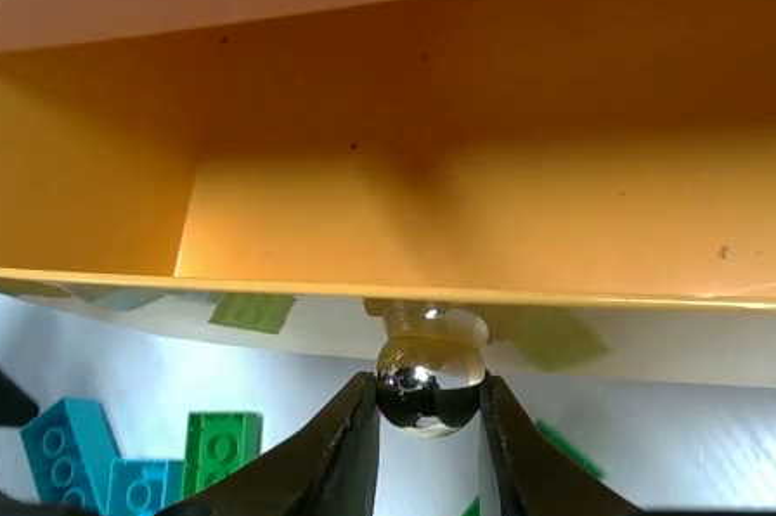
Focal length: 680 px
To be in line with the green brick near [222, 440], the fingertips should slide 0.099 m to the left.
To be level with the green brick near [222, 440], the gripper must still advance 0.065 m.
